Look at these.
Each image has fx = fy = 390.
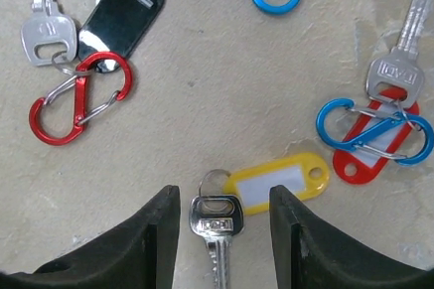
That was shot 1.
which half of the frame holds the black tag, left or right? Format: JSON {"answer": "left"}
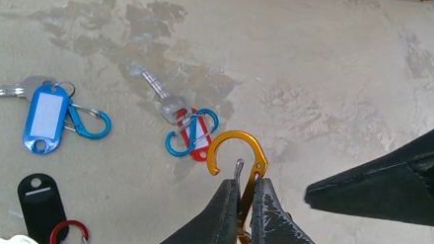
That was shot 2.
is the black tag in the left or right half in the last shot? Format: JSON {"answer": "left"}
